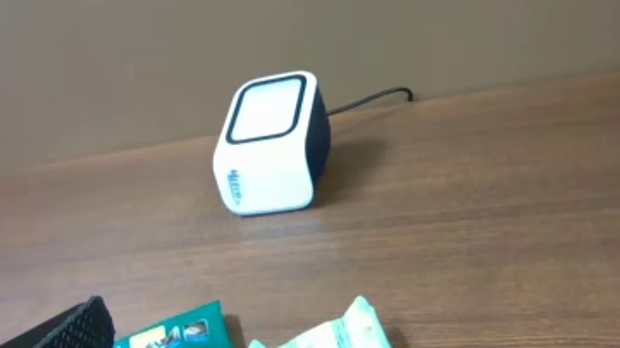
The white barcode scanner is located 410 mm from the end effector's fingertips.
